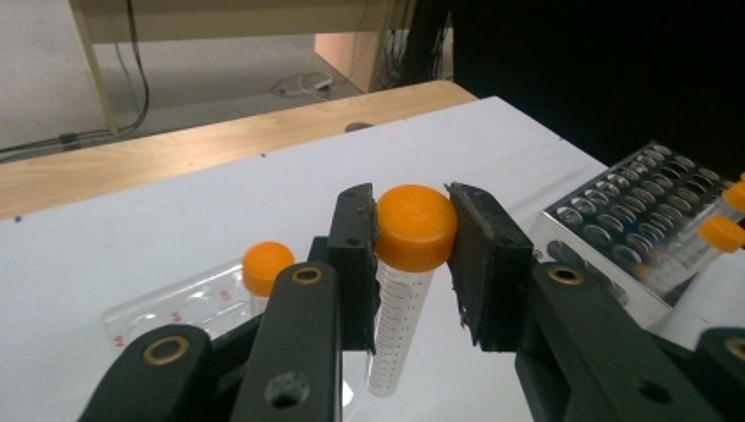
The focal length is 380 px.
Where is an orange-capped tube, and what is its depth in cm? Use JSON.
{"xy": [417, 220], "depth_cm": 9.5}
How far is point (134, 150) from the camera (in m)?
0.393
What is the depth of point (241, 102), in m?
1.747
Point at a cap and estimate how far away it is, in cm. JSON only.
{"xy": [721, 232], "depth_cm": 21.9}
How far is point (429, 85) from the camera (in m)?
0.641
